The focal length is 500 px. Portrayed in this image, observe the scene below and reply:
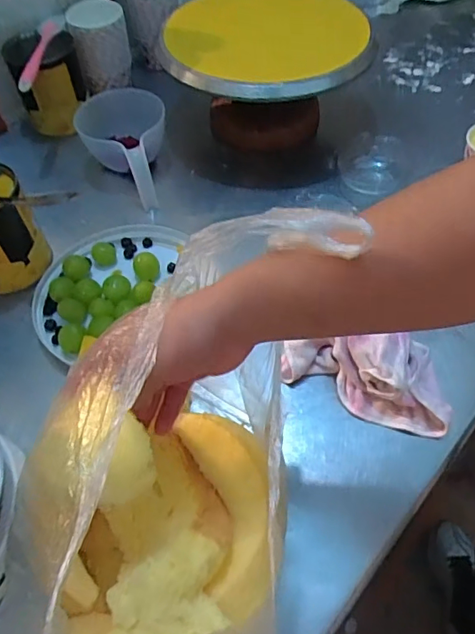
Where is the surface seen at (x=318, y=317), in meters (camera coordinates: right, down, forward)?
(0.047, 0.000, 0.291)

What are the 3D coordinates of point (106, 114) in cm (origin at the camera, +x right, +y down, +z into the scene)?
(-18.8, -29.0, 71.2)

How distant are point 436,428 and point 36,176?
63.6cm

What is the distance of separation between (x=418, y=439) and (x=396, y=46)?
75.5 cm

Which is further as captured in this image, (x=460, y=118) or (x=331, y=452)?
(x=460, y=118)

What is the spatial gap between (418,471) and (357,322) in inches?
8.97

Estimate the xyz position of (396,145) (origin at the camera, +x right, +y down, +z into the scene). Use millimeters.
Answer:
(221, -238, 690)

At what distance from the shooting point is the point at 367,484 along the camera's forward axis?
444 millimetres

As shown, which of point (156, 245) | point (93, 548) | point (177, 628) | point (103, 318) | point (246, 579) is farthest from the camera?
point (156, 245)

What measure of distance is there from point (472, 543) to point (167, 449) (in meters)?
0.937

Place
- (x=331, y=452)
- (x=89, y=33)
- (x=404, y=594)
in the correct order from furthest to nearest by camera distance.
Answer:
1. (x=404, y=594)
2. (x=89, y=33)
3. (x=331, y=452)

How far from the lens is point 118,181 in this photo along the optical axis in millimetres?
693

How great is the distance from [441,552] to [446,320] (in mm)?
992

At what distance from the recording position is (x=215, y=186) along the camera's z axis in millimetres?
691

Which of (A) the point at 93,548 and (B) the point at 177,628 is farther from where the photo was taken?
(A) the point at 93,548

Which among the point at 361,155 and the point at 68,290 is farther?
the point at 361,155

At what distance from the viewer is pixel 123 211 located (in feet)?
2.125

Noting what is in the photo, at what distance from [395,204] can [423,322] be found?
0.069m

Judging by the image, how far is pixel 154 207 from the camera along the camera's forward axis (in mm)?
658

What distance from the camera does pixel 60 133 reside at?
753 millimetres

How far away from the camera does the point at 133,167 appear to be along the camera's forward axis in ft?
2.090

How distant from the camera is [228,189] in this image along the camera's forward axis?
0.673 m

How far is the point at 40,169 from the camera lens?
29.25 inches
